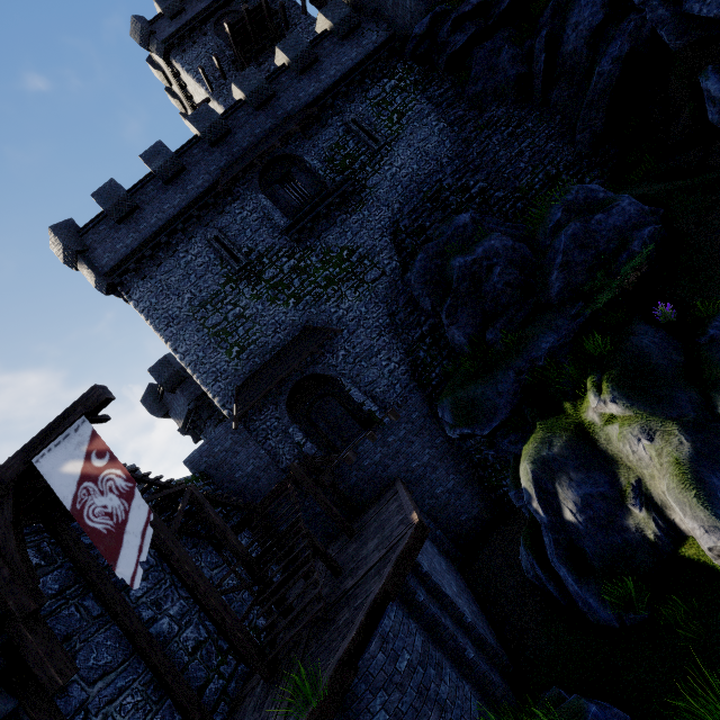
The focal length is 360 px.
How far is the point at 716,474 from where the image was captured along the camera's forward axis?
264 inches

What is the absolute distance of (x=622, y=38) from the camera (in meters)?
14.6

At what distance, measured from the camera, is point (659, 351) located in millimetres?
9023

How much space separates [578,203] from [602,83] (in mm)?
6924

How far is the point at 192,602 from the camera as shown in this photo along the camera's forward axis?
9859 millimetres

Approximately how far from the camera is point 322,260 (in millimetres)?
17562

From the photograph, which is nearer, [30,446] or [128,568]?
[128,568]

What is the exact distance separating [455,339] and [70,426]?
12.0 metres

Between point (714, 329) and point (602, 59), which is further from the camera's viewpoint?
point (602, 59)

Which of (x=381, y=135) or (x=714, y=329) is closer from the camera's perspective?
(x=714, y=329)

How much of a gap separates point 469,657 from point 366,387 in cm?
1042

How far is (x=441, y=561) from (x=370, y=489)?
14.4 feet

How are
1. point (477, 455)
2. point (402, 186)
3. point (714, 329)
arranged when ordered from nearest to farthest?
point (714, 329) < point (477, 455) < point (402, 186)

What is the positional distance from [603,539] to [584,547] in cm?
43

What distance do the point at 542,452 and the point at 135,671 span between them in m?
10.1

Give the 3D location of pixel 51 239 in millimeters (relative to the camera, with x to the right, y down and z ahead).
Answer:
(-15025, -5884, 17516)

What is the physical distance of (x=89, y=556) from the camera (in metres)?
8.18

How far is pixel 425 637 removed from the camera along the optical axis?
7324 mm

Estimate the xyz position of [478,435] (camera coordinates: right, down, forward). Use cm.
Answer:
(393, 252, 1193)

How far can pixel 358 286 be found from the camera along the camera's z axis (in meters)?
17.3

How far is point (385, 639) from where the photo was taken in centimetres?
666

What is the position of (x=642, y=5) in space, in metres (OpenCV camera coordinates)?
(9.65, -12.11, 12.28)

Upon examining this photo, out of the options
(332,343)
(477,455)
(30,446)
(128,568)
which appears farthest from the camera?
(332,343)
